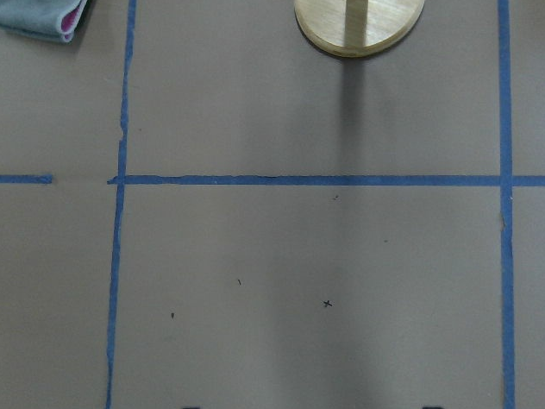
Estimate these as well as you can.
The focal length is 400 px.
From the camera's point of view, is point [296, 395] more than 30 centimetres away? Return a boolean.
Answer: True
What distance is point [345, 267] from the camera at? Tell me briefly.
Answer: The depth of point [345, 267] is 39.8 centimetres.
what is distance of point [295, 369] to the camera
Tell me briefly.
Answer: From the viewpoint of this photo, point [295, 369] is 40.1 centimetres away.
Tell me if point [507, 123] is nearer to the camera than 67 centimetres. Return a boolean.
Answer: True
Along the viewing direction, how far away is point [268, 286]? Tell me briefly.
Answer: The z-distance from the camera to point [268, 286] is 41.2 centimetres.
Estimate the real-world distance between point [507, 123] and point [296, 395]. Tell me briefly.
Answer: The Euclidean distance from point [507, 123] to point [296, 395] measures 33.5 centimetres.
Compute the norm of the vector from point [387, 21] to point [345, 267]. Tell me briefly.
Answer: The segment joining point [387, 21] and point [345, 267] has a length of 25.1 centimetres.
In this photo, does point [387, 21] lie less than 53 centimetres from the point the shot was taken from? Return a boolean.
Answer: True
